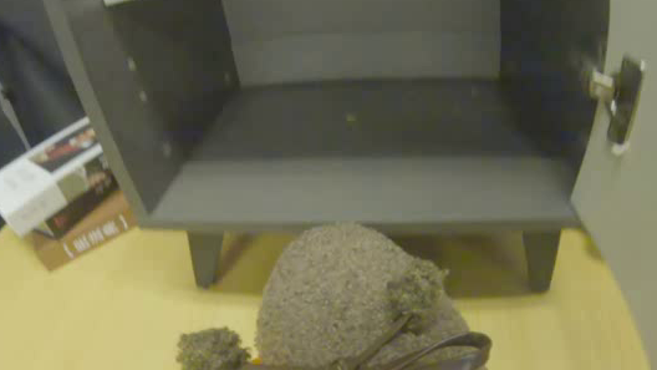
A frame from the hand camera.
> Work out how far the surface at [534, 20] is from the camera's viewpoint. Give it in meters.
Its depth is about 0.344m.
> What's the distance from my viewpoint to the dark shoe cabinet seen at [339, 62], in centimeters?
The depth is 51.6cm.
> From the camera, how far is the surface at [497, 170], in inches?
13.3in or so.
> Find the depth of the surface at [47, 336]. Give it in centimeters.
Roughly 34.6cm.
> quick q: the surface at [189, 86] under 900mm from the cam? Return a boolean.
true
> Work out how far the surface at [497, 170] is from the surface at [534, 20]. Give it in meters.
It's about 0.187m.
